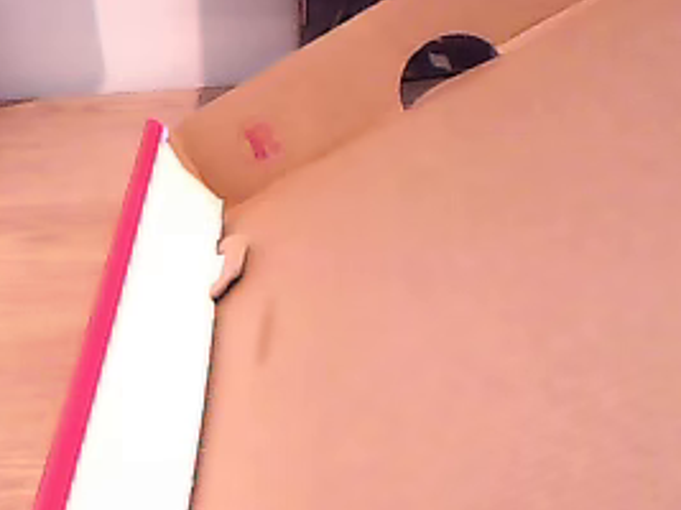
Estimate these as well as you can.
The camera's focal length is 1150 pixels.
### Now find how far pixel (149, 192) is from the red-edged cardboard lid seen at (572, 342).
approximately 0.19 meters

### Is the red-edged cardboard lid seen at (572, 342) out past 0.6 meters from the camera?
no

### Which of these two is further from the camera: pixel (54, 26), pixel (141, 274)?
pixel (54, 26)

### Say the depth of pixel (261, 442).
approximately 0.32 meters

